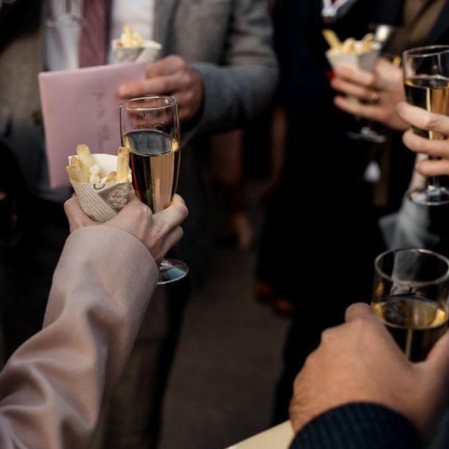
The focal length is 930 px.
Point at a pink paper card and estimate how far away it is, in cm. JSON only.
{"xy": [82, 111], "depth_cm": 116.6}
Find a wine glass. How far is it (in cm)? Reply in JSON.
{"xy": [153, 158], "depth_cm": 93.8}
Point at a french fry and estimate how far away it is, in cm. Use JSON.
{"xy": [123, 164], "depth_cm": 90.7}
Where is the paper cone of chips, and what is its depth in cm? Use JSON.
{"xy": [100, 182], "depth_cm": 90.3}
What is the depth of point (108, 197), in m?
0.897
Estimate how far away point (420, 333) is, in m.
0.863
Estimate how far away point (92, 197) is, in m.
0.896
